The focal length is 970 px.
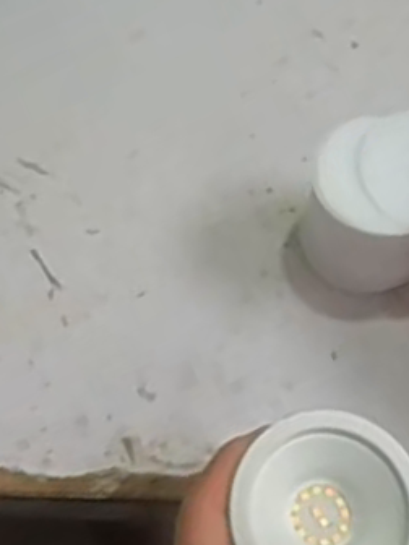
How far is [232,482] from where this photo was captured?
0.36 metres

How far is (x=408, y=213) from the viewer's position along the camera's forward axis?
41.5cm

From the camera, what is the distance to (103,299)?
469 mm

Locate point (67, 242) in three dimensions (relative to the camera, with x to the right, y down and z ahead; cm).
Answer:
(-6.8, -1.5, 48.1)

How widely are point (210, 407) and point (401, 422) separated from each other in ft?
0.29

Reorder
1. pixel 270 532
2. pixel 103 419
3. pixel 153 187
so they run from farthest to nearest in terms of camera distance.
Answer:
pixel 153 187
pixel 103 419
pixel 270 532

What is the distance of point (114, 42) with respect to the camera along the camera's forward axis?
53.3 cm

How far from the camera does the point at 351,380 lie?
0.45 m

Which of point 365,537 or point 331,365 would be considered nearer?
point 365,537

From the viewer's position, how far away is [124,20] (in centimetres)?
54.1

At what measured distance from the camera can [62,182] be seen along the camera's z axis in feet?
1.62

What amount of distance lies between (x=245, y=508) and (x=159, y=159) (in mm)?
207

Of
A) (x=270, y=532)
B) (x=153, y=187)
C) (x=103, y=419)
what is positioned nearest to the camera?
(x=270, y=532)

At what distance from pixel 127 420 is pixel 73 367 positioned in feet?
0.12

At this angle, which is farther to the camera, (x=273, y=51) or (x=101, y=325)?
(x=273, y=51)

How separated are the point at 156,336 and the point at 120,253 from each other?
47 mm

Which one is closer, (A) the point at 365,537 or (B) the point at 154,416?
(A) the point at 365,537

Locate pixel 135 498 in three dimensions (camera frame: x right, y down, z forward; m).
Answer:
(-0.030, 0.099, 0.431)

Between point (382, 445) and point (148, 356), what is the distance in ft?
0.42

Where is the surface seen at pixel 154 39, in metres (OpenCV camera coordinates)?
(-0.028, -0.130, 0.536)

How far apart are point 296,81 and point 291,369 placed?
0.542 feet

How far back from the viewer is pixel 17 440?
438 mm

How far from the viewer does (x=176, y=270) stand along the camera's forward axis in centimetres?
47.6
